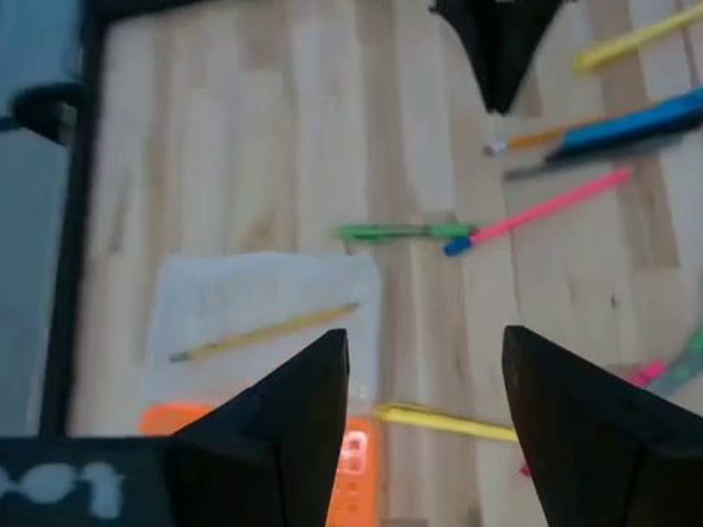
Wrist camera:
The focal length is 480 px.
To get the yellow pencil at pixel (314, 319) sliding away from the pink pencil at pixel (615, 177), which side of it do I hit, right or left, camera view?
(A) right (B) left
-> A
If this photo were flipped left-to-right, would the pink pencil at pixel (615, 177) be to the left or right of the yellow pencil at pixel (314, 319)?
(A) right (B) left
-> B
